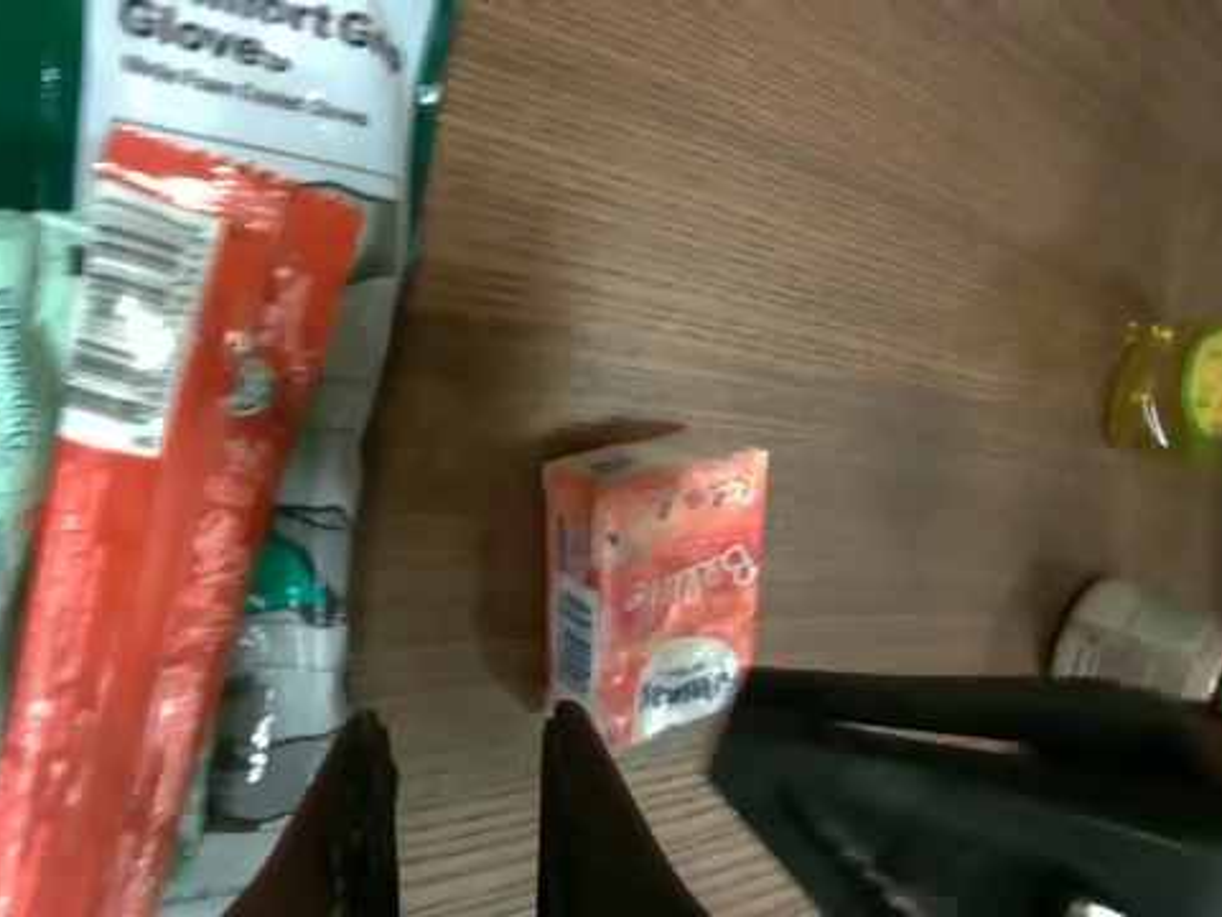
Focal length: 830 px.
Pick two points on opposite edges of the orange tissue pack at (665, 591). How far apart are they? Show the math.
Real size ≈ 5.4 cm
Edge pixels: (547, 594), (756, 590)
Size in pixels = √((756 - 547)² + (594 - 590)²) = 209 px
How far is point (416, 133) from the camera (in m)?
0.16
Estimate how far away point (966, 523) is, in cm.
31.4
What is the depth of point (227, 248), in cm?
10.6
